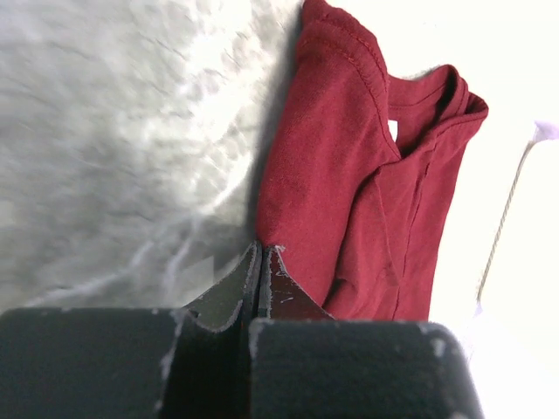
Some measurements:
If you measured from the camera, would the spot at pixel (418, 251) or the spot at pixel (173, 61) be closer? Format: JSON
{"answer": "spot at pixel (173, 61)"}
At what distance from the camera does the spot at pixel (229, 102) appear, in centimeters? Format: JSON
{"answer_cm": 13.2}
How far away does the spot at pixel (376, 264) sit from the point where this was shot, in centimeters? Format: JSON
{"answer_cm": 25.1}
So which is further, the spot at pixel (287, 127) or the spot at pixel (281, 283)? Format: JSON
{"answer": "spot at pixel (287, 127)"}
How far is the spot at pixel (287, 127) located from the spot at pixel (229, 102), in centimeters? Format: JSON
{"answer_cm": 2.8}
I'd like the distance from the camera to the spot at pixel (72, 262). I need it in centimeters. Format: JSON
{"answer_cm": 10.8}
